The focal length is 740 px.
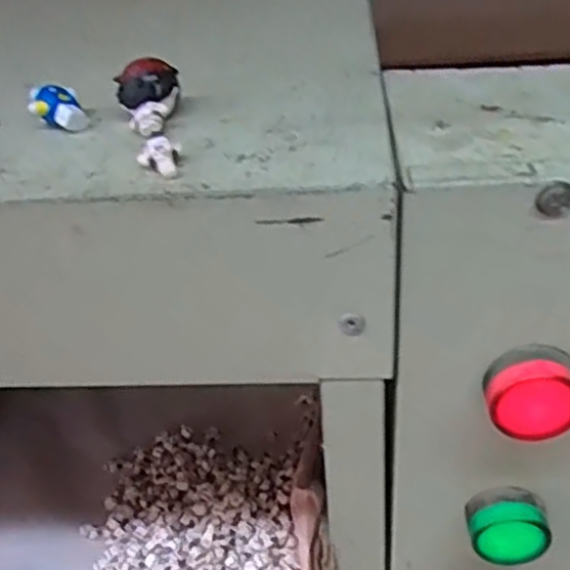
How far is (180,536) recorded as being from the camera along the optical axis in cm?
40.3

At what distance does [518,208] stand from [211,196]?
3.26 inches

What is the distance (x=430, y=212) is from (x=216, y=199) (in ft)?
0.192

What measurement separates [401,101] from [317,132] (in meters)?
0.034

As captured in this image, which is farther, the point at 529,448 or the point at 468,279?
the point at 529,448

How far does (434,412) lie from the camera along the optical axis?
0.807 ft

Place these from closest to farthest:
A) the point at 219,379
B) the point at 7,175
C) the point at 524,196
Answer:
the point at 524,196, the point at 7,175, the point at 219,379

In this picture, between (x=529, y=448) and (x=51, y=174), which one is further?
(x=529, y=448)

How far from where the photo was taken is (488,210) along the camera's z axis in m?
0.201

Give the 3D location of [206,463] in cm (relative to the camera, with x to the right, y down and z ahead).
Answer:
(-4.8, 10.8, 44.4)

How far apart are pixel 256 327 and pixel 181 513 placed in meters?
0.222

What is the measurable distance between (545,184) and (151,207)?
106 mm

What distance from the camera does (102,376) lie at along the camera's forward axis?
24.3 cm

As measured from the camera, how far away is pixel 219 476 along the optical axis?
0.428 metres

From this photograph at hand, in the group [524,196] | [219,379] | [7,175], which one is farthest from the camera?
[219,379]

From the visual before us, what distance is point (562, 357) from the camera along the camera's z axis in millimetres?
229

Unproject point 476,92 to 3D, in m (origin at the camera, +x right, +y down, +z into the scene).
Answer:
(0.062, -0.062, 0.242)

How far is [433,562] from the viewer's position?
0.298 meters

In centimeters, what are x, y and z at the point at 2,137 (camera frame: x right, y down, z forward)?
(-9.3, -4.9, 24.3)

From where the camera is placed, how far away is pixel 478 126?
0.225m

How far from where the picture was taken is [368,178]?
20.1 cm

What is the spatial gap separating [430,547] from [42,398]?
32.0 centimetres
